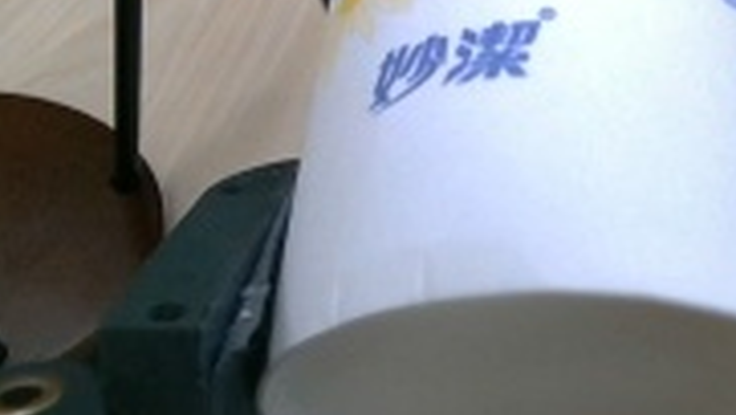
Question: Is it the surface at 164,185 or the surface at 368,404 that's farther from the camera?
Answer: The farther one is the surface at 164,185.

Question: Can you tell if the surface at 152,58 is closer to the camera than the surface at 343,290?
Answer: No.

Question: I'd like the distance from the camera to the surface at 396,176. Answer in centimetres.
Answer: Estimated at 6.4 centimeters.

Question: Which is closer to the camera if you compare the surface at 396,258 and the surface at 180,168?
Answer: The surface at 396,258, I think.

